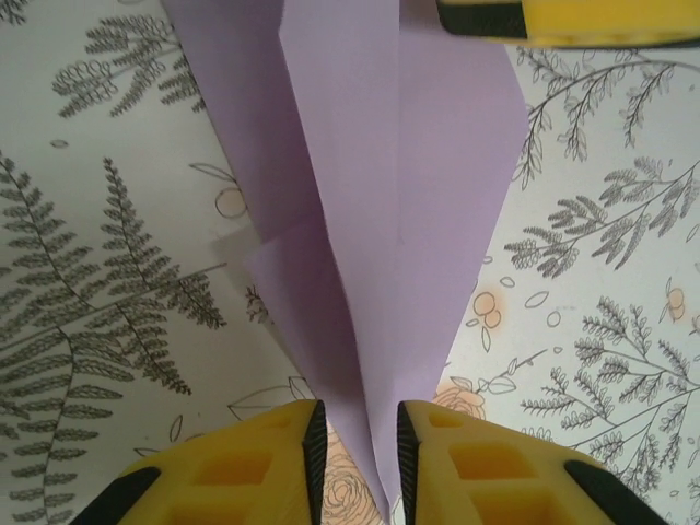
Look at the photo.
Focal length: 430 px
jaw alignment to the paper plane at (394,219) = Right 0.010m; up 0.027m
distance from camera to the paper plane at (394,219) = 0.130m
